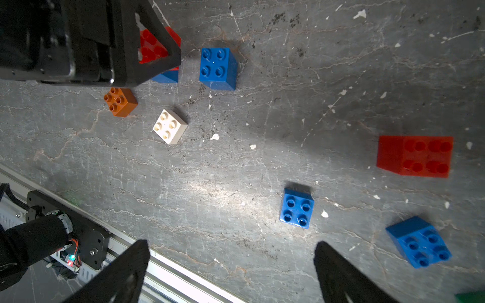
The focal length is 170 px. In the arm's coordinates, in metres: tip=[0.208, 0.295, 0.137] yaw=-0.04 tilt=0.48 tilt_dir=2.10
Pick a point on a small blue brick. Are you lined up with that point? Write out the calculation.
Small blue brick: at (296, 207)
Spot straight below the gripper: (261, 187)
Offset right in the image ≈ 0.041 m
Offset up in the image ≈ -0.012 m
Image right, in the arm's axes = (cos(yaw), sin(yaw)) = (cos(-0.04), sin(-0.04)) = (0.999, -0.040)
Image up, in the arm's axes = (-sin(yaw), cos(yaw)) = (0.040, 0.999)
Move = offset right × image right + offset up × image up = 0.041 × (0.999, -0.040) + (-0.012) × (0.040, 0.999) = (0.040, -0.014) m
Goal = tip + move = (0.208, 0.295) + (0.040, -0.014) = (0.248, 0.281) m
Length of the move = √(0.040² + (-0.014)²) = 0.042 m
Lined up (within 0.02 m)? 0.042 ≥ 0.02, so no
